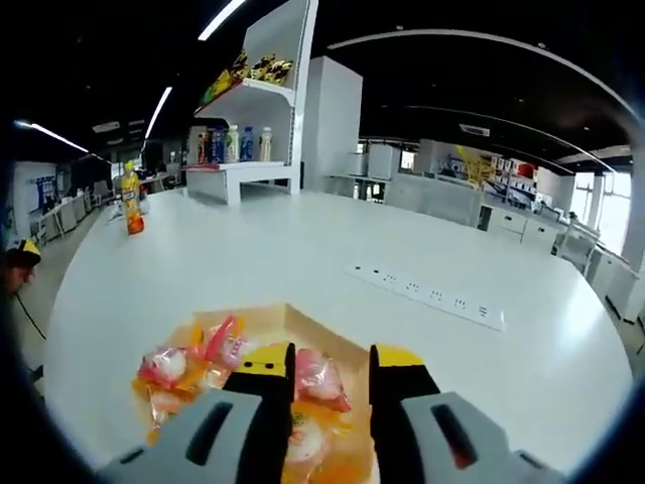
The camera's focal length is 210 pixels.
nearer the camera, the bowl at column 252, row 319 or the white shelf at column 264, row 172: the bowl
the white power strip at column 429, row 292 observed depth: 31.0 cm
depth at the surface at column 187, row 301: 24.4 cm
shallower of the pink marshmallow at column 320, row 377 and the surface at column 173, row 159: the pink marshmallow at column 320, row 377
